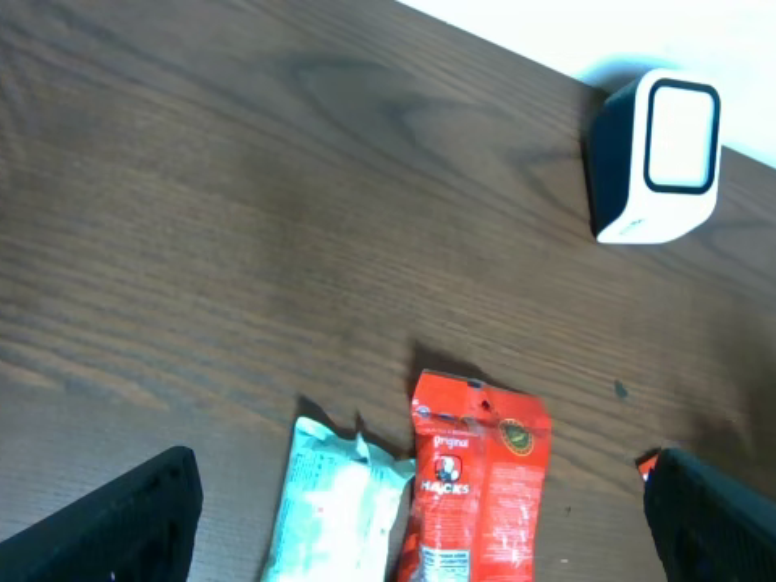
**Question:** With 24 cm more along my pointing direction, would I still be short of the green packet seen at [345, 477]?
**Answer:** no

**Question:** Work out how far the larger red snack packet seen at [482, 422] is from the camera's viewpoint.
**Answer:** about 35.4 cm

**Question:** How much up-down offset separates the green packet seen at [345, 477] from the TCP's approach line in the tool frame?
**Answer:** down: 16.9 cm

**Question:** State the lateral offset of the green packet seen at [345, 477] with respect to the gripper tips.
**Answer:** left: 4.5 cm

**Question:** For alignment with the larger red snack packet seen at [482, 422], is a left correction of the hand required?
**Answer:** no

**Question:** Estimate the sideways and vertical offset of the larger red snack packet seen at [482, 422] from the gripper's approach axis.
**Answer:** right: 4.3 cm, down: 16.3 cm

